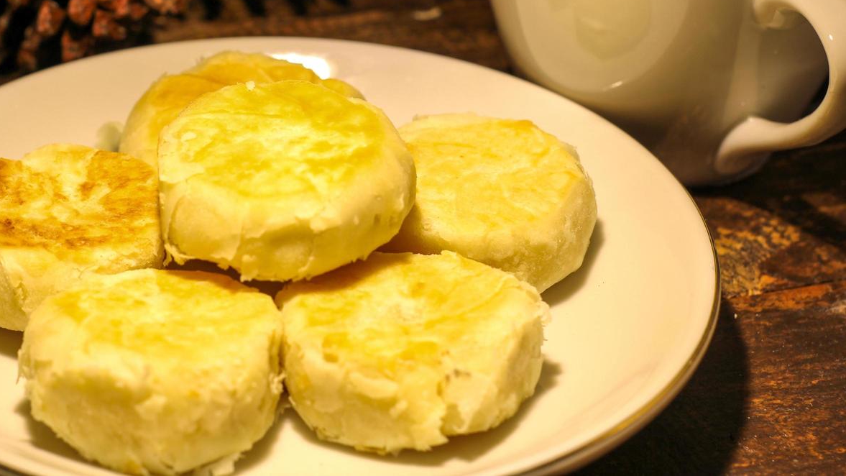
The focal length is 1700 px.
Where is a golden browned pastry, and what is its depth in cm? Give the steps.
Pixel: (410, 348)
Opposite edges: (283, 361), (540, 336)
Size in the image = sqrt((540 - 283)**2 + (361 - 336)**2) = 258 px
True size ~ 5.1 cm
Depth = focal length * true size / size in the image = 1700 * 5.1 / 258 = 33.6 cm
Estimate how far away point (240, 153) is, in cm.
35.7
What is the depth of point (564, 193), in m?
0.372
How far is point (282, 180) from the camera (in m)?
0.349
